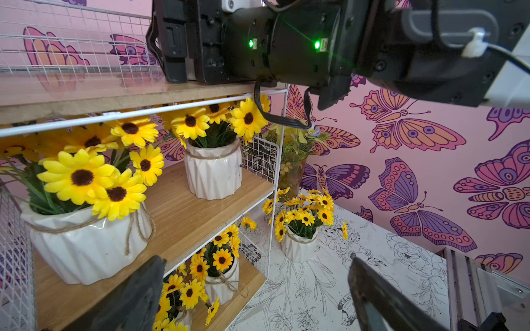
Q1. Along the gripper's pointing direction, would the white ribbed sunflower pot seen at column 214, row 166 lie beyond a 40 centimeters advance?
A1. No

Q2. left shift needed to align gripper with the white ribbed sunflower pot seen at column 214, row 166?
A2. Yes

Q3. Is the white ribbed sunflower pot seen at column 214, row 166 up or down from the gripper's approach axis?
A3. Down

